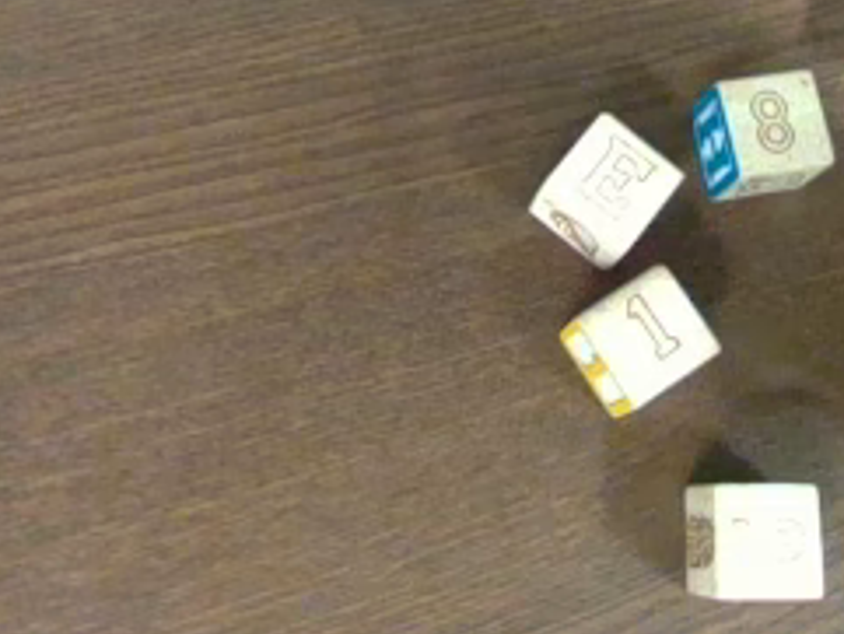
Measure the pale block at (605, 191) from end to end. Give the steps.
Physical span ≈ 3.5 cm
Edges: (567, 239), (645, 144)
Apparent span = √((645 - 567)² + (239 - 144)²) = 123 px
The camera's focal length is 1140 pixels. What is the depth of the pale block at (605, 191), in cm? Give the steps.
Distance from the camera = focal length · physical span / apparent span = 1140 · 3.5 / 123 = 32.4 cm
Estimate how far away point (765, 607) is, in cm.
33.3
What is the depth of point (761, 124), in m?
0.337
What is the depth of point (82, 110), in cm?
34.1
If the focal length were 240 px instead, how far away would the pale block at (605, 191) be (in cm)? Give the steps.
Distance from the camera = focal length · physical span / apparent span = 240 · 3.5 / 123 = 6.8 cm
